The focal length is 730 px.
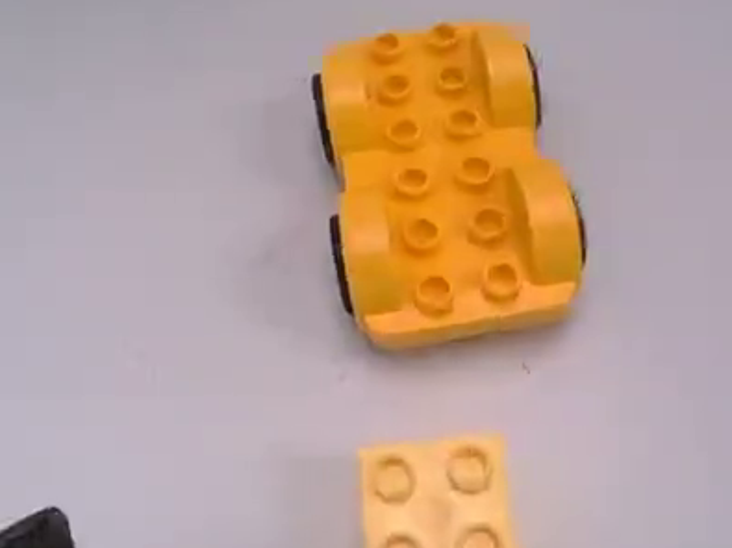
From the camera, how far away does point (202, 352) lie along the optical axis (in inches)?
7.73

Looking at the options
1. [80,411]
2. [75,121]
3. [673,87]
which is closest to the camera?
[80,411]

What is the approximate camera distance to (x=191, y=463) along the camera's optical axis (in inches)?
7.19

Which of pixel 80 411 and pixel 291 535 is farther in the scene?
pixel 80 411

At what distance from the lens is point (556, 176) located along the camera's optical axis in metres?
0.170

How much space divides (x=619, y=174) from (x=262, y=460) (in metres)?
0.127

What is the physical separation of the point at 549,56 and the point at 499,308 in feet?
0.334

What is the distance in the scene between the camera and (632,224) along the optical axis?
0.198m

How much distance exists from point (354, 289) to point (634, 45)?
131 millimetres

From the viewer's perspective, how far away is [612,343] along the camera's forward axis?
0.599 ft

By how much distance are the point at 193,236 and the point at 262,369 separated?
0.048 meters

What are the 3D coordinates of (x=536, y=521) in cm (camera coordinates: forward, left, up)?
(16.5, -4.0, -5.8)

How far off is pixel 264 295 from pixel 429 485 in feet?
0.248

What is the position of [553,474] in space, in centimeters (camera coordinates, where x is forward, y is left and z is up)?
(17.0, -4.5, -4.8)

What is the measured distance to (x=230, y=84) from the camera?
239mm

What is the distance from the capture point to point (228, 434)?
0.185 metres

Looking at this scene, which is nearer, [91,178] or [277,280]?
[277,280]

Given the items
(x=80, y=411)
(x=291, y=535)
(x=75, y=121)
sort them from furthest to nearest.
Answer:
1. (x=75, y=121)
2. (x=80, y=411)
3. (x=291, y=535)

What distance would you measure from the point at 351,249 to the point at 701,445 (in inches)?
3.80

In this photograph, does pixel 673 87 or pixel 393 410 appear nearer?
pixel 393 410

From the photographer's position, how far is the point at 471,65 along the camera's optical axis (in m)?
0.201

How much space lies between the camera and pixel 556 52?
0.752 feet

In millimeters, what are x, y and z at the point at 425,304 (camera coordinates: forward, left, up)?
(168, -14, -7)
